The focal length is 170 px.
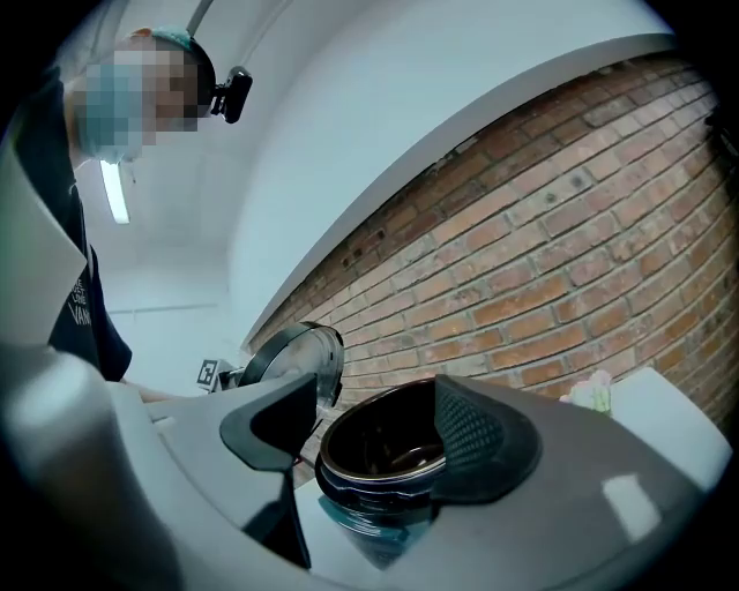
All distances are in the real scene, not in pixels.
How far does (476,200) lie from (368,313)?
0.48 meters

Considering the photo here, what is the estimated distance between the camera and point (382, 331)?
0.58 m

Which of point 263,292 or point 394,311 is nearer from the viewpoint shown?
point 394,311

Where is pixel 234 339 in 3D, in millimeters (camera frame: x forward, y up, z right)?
(1978, -670, -1884)

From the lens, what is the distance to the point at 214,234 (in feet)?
6.73

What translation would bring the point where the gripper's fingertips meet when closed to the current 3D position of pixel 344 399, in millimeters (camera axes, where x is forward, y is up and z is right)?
(637, -464, -125)

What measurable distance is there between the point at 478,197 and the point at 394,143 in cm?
24.2

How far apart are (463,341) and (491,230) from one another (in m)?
0.28

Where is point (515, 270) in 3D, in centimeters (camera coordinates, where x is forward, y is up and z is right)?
(32.4, 4.6, 32.0)

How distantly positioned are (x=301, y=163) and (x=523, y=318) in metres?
0.91

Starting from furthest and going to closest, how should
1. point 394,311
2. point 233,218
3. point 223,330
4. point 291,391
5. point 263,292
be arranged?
point 223,330 > point 233,218 > point 263,292 > point 394,311 > point 291,391

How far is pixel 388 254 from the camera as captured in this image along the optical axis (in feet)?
1.79

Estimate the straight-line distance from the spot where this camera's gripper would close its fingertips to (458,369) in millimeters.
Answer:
424

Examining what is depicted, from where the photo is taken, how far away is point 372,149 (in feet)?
1.24

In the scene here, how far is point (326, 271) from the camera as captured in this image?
2.503 ft

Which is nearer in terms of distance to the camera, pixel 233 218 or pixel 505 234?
pixel 505 234

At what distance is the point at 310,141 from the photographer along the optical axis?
1.829 feet

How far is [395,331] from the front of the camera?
54.5 centimetres

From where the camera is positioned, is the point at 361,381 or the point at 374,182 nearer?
the point at 374,182

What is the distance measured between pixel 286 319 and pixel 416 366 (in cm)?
92.0

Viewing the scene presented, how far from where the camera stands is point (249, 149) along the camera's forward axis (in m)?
1.24

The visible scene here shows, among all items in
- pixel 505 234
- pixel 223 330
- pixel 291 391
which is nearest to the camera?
pixel 291 391

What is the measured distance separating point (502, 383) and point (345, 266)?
2.088ft

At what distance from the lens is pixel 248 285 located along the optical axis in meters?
1.24

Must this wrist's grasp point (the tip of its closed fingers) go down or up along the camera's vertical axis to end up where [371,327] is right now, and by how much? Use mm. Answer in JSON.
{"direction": "down", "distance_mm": 76}

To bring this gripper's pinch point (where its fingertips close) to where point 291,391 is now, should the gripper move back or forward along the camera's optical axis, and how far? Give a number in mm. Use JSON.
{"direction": "back", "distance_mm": 39}

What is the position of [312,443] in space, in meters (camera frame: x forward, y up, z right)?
(1.103, -1.241, -0.488)
